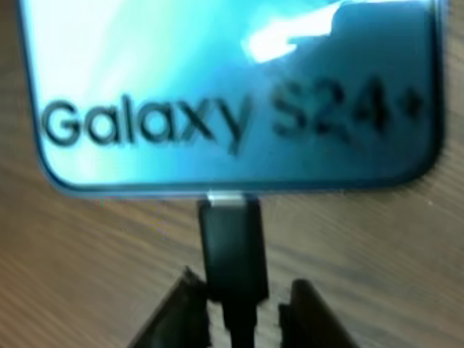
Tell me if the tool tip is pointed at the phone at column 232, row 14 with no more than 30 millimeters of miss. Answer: no
